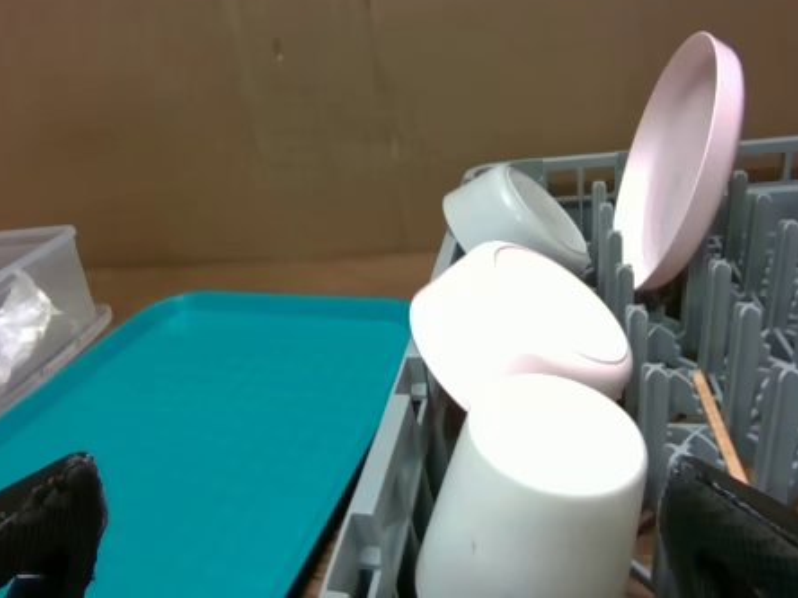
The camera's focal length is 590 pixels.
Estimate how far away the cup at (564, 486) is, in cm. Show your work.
Real size ~ 6.2 cm
Edges: (441, 486), (642, 486)
Apparent size = 642 - 441 = 201 px
Depth = focal length * real size / apparent size = 590 * 6.2 / 201 = 18.2 cm
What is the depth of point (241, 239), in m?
0.708
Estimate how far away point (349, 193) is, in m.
0.645
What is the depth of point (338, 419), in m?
0.408
